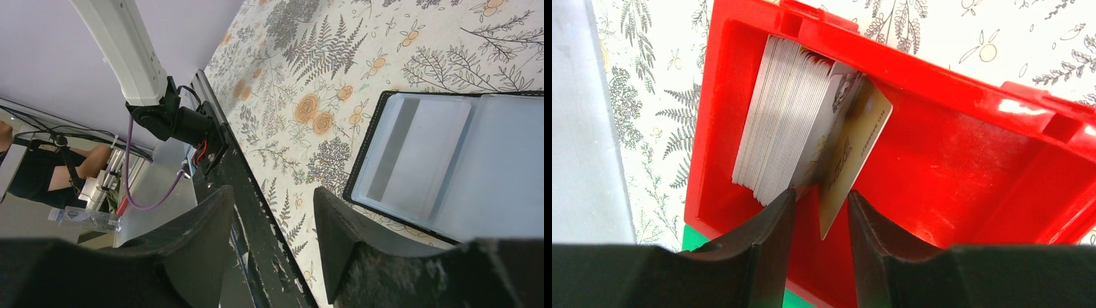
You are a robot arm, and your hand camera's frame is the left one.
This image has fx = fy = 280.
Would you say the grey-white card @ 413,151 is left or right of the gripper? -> Aligning the TCP with the grey-white card @ 413,151 requires a shift to the right.
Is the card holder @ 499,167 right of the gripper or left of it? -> To reach the card holder @ 499,167, the hand has to go right.
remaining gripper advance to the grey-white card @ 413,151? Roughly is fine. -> The approach depth from the fingertips to the grey-white card @ 413,151 is about 2 inches.
